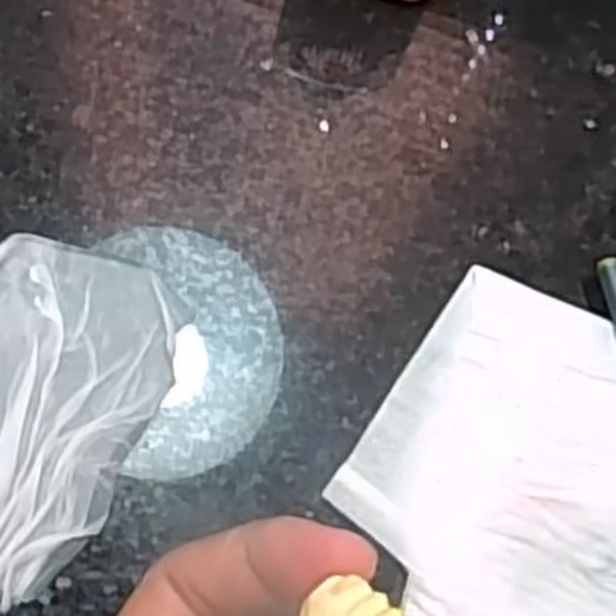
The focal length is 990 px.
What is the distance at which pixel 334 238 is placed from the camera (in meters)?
0.255

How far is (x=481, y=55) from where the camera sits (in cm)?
28.1

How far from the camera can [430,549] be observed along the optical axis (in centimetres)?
22.9

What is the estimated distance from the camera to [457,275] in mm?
256

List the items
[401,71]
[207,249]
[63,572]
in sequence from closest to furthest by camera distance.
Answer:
[63,572] < [207,249] < [401,71]

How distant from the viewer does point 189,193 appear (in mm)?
252

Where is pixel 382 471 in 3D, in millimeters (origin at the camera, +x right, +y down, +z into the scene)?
(16, 37, 233)

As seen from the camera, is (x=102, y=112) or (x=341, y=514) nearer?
(x=341, y=514)

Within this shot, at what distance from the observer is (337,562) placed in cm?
18.0

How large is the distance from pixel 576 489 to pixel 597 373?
0.096ft

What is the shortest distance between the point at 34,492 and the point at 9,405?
0.021 metres

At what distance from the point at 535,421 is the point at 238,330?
7.3 cm

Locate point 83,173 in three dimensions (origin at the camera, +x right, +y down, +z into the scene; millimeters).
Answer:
(-58, -35, 249)

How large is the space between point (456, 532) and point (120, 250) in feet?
0.337

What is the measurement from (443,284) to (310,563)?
9.6 centimetres

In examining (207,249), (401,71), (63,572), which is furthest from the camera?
(401,71)

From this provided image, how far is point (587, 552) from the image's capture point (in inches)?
9.32

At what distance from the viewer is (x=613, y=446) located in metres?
0.247

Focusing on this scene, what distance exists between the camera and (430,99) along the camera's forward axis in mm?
273

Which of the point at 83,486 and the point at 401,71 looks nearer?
the point at 83,486

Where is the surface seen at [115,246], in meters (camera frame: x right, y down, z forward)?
(-0.049, -0.015, 0.244)

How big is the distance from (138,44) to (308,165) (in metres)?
0.058
